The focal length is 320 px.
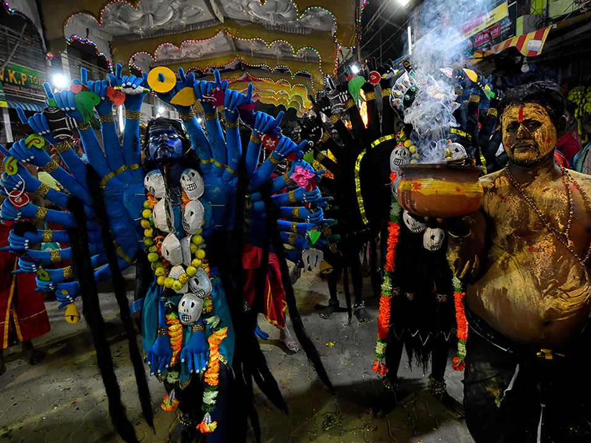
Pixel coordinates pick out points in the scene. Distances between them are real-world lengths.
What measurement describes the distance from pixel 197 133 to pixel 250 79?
5.00 metres

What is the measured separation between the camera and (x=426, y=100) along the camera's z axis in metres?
2.08

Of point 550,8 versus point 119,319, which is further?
point 550,8

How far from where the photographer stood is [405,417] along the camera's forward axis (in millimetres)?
2486

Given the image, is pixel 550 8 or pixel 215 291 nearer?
pixel 215 291

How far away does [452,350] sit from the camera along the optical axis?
342cm

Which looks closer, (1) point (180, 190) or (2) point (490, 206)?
(2) point (490, 206)

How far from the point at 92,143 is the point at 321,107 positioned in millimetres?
1806

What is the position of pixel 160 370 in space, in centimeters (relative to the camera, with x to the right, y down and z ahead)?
(-82, 90, 194)

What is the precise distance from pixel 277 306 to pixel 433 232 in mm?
1542

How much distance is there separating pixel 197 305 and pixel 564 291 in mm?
1826

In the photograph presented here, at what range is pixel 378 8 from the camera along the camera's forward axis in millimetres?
10652

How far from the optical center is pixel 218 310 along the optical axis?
208 centimetres

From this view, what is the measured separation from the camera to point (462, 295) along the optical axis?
2288 mm

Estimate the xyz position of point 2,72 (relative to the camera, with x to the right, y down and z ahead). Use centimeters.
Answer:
(-735, -373, 801)

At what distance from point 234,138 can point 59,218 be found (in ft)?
3.73

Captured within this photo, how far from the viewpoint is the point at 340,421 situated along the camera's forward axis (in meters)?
2.47

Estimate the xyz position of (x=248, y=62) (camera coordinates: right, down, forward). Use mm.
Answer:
(-723, -2450, 4930)

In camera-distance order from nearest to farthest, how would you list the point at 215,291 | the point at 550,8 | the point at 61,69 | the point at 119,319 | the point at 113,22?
the point at 215,291 < the point at 113,22 < the point at 119,319 < the point at 550,8 < the point at 61,69

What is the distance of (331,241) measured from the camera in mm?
3000

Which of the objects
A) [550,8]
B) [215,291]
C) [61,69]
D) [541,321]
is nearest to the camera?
[541,321]

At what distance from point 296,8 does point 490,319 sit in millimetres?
3106

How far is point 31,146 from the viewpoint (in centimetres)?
167
